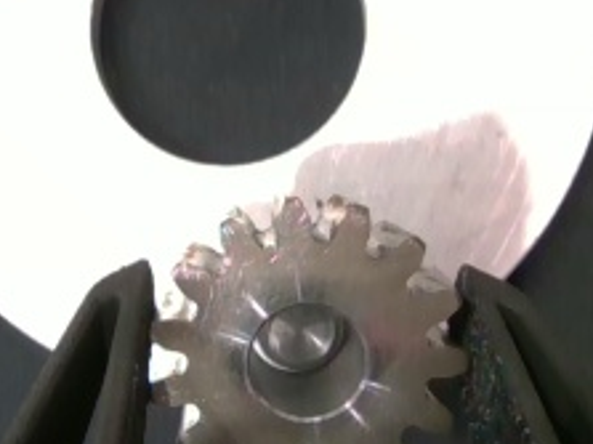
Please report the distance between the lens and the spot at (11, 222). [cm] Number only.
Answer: 15.9
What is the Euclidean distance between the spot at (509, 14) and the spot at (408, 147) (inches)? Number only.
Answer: 1.1
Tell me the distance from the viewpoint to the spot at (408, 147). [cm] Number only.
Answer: 15.9
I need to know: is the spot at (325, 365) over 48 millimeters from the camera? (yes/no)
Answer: Yes
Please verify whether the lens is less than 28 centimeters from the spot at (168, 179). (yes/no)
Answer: Yes
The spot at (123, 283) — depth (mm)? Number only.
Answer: 110
